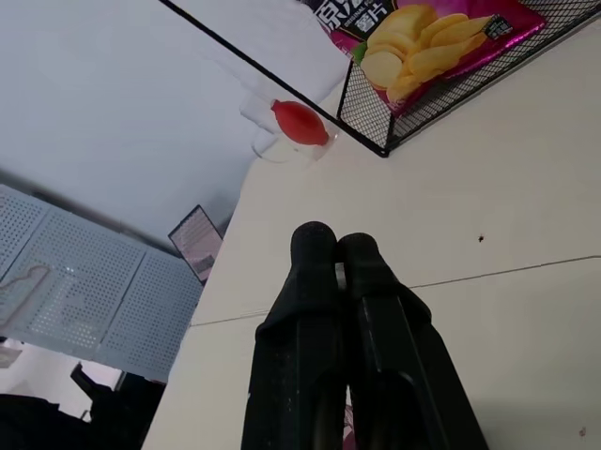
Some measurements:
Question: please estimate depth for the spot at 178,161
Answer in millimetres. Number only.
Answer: 939

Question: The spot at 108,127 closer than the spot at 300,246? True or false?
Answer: False

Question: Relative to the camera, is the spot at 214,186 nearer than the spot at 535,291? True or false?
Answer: False

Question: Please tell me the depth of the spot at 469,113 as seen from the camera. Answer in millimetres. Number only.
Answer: 291

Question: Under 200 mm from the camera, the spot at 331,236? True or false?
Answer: True

